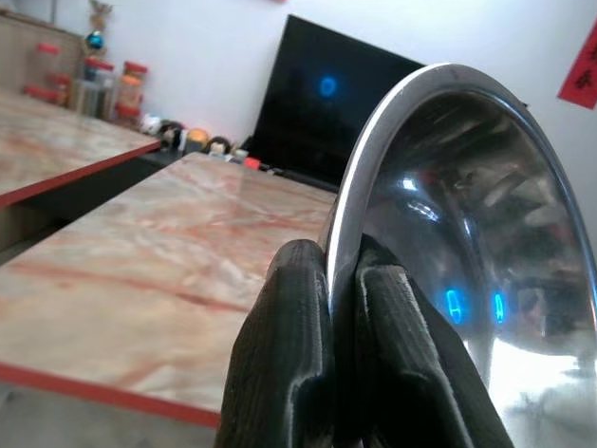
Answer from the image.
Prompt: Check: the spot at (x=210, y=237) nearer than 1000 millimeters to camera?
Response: Yes

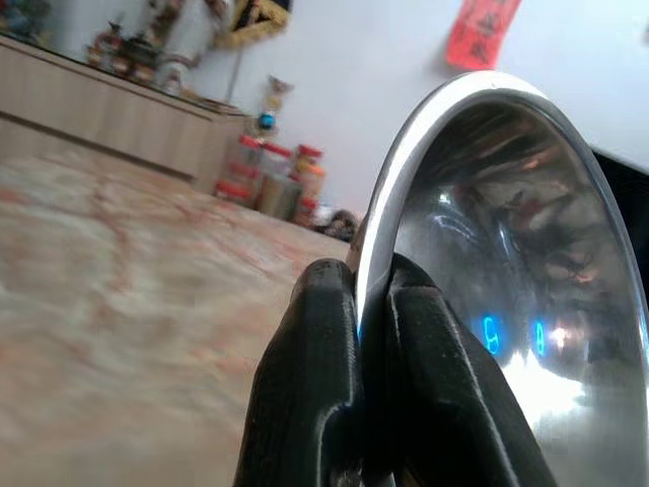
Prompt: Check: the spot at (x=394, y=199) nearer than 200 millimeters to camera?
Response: Yes

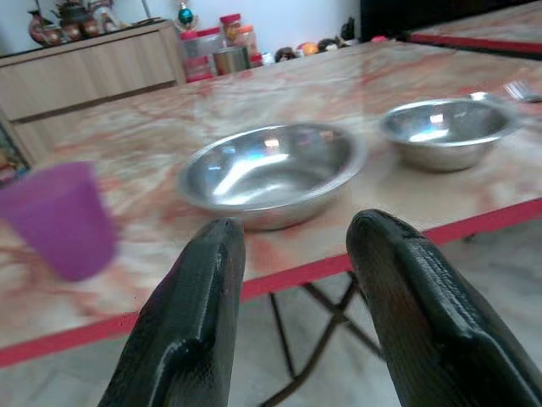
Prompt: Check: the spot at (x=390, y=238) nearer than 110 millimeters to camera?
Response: Yes

